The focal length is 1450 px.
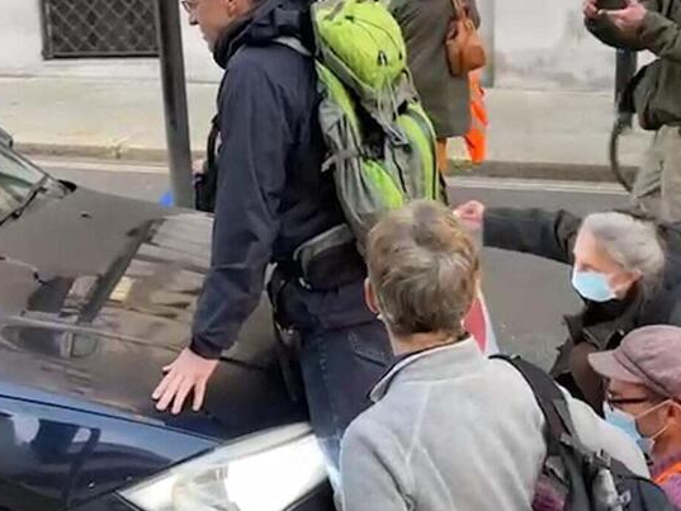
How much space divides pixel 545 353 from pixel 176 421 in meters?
3.01

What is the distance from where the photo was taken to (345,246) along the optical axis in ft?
11.5

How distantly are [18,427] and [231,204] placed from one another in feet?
2.29

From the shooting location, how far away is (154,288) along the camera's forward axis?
147 inches

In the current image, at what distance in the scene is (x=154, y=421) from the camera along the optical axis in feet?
10.2

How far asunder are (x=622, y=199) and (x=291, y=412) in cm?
577

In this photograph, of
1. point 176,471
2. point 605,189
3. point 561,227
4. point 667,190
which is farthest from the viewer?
point 605,189

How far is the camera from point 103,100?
1205 cm

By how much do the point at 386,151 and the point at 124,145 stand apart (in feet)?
23.1

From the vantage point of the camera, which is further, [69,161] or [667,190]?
[69,161]

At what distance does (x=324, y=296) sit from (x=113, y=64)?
32.3 feet

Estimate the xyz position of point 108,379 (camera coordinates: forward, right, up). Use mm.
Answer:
(3203, -511, -274)

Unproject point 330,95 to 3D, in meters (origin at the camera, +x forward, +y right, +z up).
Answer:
(3.45, -0.02, 0.38)

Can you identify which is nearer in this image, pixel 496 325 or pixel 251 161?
pixel 251 161

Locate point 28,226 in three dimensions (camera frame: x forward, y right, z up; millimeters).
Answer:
(4003, -858, 80)

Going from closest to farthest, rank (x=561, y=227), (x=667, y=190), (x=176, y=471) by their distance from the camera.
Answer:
(x=176, y=471)
(x=561, y=227)
(x=667, y=190)

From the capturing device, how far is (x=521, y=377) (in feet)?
8.86

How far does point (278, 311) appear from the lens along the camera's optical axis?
142 inches

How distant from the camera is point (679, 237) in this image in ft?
11.9

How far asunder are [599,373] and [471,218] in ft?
2.69

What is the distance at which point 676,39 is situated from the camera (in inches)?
227

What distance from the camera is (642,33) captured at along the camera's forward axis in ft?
18.9

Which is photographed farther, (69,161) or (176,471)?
(69,161)
